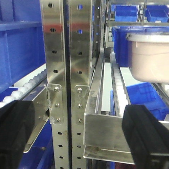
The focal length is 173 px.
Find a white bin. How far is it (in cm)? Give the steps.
Position in the image: (160, 56)
Edge pixels: (159, 33), (159, 82)
Size in the image = 82 - 33 = 49 px
Physical size: about 15.9 cm
Depth = focal length * physical size / size in the image = 173 * 15.9 / 49 = 56.1 cm
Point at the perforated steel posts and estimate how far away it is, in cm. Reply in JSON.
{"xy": [74, 66], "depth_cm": 40.1}
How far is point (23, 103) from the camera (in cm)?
10.5
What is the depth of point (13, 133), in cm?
8.1
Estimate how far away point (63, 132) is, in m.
0.47
